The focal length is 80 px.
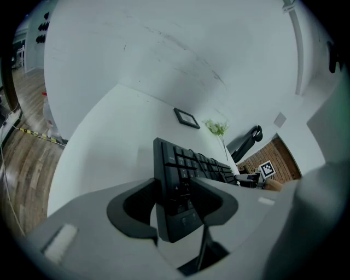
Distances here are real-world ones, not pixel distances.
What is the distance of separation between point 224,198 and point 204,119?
600 millimetres

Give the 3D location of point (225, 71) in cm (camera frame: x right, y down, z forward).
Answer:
(28.6, -37.0, 33.6)

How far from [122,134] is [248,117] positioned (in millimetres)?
1032

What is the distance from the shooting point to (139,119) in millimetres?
258

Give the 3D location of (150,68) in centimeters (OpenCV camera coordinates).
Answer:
(-10.5, -31.5, 29.6)

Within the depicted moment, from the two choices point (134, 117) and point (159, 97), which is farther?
point (159, 97)

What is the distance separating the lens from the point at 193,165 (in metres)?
0.13

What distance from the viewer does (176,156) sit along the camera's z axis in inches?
4.85

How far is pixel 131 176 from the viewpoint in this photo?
0.493 ft

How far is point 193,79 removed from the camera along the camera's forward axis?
36.3 cm

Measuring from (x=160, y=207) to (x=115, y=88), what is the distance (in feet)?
1.40

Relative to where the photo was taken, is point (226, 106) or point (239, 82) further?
point (226, 106)

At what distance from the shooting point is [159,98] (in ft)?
1.38

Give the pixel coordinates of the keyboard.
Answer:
(186, 169)

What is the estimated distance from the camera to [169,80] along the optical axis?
1.160 ft

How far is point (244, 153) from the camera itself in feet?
3.13

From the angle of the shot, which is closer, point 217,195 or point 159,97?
point 217,195

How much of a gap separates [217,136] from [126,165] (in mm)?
676
